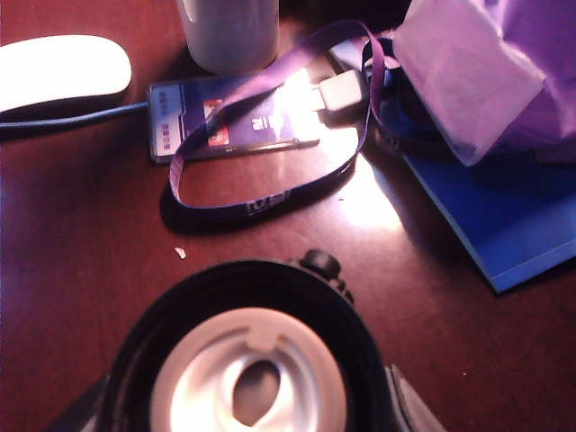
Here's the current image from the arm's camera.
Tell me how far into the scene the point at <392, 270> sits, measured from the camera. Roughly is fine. Approx. 0.22 meters
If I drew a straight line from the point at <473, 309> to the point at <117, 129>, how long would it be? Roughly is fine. Approx. 0.23 meters
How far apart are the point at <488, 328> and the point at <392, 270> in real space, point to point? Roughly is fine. Approx. 0.05 meters
